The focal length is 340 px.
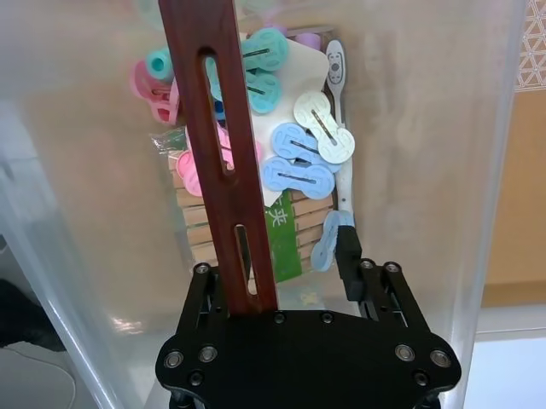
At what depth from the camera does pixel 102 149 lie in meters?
0.28

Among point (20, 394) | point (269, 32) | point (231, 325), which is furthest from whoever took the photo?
point (20, 394)

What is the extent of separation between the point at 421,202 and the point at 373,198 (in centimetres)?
4.5

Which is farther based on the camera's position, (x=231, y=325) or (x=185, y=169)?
(x=185, y=169)

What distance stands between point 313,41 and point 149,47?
0.12 metres

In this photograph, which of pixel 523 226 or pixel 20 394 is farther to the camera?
pixel 20 394

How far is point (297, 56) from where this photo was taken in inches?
8.56

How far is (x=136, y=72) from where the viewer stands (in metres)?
0.22

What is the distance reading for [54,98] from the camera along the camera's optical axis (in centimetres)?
26.1

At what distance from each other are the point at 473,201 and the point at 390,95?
0.13m

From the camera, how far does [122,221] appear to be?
30.8 cm

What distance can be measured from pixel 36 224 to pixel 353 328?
1.032 ft

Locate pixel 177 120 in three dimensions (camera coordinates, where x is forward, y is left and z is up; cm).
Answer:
(25.3, 7.1, 6.4)

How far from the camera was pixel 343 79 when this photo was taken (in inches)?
9.18

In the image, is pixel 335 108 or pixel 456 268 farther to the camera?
pixel 456 268

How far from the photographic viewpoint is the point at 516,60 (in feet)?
0.82

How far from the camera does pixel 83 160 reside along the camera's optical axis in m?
0.28

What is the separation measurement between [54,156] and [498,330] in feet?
1.48

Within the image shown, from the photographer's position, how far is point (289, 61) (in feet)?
0.71

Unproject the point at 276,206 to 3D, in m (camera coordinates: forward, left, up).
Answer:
(0.261, -0.004, -0.001)

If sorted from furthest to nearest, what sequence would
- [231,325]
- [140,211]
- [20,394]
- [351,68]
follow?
[20,394] → [140,211] → [351,68] → [231,325]

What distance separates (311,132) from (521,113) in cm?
18.0

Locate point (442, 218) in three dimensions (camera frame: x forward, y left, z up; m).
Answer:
(0.308, -0.159, -0.012)
